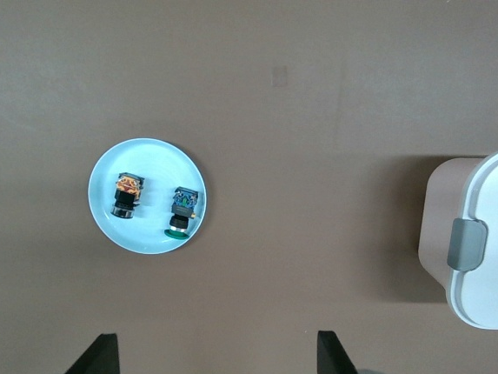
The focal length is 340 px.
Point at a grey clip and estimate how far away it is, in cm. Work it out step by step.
Position in the image: (468, 243)
Endpoints: (463, 272), (471, 219)
Size in pixels = sqrt((471 - 463)^2 + (272 - 219)^2) = 54 px
Real size: about 6.6 cm
Distance from the camera = focal length * real size / size in pixels = 340 * 6.6 / 54 = 41.6 cm
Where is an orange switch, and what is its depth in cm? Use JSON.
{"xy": [128, 194], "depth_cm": 51.5}
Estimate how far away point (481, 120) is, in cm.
52.5
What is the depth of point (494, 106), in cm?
52.0
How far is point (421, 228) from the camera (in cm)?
56.1
